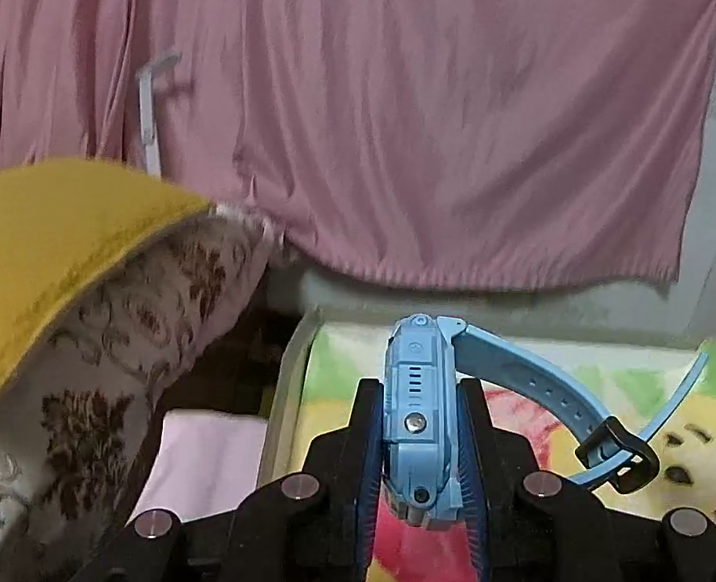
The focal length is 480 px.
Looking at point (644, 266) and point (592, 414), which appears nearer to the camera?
point (592, 414)

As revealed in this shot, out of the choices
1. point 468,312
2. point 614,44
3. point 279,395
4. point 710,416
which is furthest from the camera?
point 468,312

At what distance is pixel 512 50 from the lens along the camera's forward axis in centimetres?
104.2

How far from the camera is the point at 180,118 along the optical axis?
1.193m

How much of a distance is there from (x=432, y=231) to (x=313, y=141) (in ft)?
1.326

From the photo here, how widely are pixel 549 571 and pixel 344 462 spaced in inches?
1.66

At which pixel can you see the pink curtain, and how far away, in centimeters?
[332,0], 104.2 centimeters

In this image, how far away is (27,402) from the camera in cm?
39.0

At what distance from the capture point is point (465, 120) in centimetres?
114.7

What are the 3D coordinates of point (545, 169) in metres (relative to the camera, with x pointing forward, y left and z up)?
(1.170, -0.488, 0.319)

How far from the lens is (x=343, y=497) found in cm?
7.9

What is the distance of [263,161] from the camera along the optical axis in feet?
4.131

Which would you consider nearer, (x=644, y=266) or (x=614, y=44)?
(x=614, y=44)

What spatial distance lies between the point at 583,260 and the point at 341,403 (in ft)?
3.845

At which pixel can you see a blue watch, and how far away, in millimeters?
[414, 415], 103 millimeters

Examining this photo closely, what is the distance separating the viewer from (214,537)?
0.228ft

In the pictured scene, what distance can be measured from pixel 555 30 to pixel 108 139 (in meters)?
1.214

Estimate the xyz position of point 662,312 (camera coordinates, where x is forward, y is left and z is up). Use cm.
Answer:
(136.6, -99.9, -8.2)

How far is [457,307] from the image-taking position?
4.590 feet
